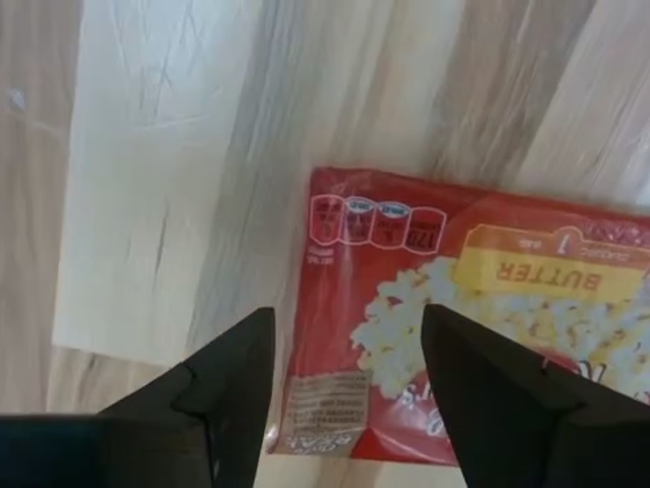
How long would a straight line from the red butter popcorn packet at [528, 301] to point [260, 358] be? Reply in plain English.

9.4 cm

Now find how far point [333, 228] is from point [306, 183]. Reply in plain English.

Best guess: 1.7 cm.

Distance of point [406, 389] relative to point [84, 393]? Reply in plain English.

They're about 11.4 cm apart.

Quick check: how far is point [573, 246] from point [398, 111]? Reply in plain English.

approx 6.7 cm

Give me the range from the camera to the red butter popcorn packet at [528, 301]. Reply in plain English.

Maybe 13.9 cm.

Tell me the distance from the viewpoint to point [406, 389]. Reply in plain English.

Maybe 14.5 cm.

